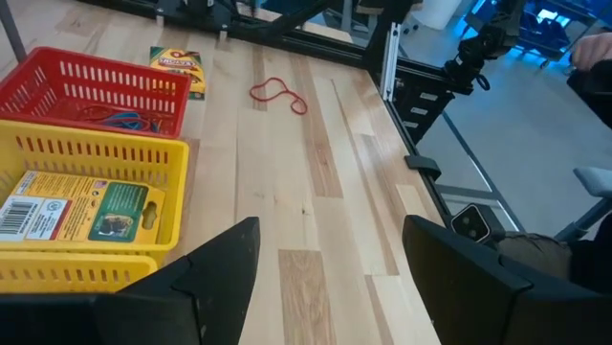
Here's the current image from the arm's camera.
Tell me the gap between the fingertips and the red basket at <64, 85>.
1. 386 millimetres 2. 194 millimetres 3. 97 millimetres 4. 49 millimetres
1.
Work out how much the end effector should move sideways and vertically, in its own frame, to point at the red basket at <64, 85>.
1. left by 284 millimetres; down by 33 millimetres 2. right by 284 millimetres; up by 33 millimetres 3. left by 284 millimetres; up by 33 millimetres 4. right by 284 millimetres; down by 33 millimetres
3.
